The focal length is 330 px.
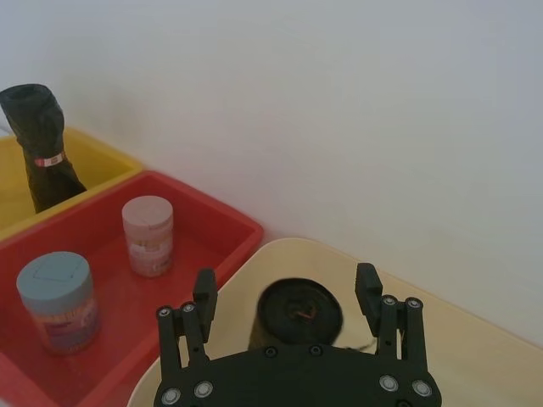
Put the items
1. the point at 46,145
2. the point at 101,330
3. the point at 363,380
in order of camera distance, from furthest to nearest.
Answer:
the point at 46,145, the point at 101,330, the point at 363,380

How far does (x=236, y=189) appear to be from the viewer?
0.377 meters

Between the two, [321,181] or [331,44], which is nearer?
[331,44]

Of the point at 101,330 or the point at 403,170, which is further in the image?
the point at 101,330

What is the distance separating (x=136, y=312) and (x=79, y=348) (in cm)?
5.6

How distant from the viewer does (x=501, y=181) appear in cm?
23.8

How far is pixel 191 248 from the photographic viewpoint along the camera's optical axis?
40.3cm

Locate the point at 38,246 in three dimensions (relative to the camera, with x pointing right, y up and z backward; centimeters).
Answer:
(-22.1, -4.1, -31.2)

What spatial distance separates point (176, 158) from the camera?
0.399m

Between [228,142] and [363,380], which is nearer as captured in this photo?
[363,380]

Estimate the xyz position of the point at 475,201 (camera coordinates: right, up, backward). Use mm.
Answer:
(156, 2, -254)

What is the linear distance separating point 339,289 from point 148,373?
0.205 m

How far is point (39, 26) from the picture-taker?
1.338 feet

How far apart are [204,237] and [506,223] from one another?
0.304m

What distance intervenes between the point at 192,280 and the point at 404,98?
0.276 meters

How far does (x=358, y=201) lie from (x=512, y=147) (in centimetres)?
12.5

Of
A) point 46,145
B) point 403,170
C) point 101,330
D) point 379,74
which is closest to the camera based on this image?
point 379,74

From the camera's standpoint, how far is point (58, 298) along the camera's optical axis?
244 millimetres

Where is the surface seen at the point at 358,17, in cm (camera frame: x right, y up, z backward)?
(6.1, 13.3, -23.6)

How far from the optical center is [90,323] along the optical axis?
0.932 ft

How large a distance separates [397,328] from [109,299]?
0.296 meters

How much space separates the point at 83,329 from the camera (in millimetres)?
279

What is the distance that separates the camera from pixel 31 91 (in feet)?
1.083
